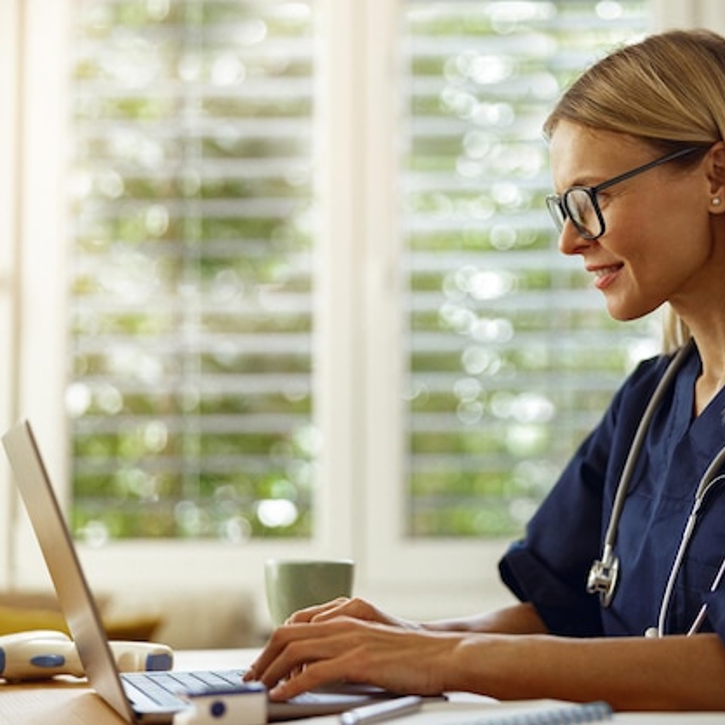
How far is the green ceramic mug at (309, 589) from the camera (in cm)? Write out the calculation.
Edge pixels: (265, 593), (352, 593)
Physical size ≈ 8.6 cm
Size in the image = 352 − 265 = 87 px
Focal length ≈ 1460 px
Distance = focal length × physical size ÷ size in the image = 1460 × 8.6 ÷ 87 = 144.3 cm
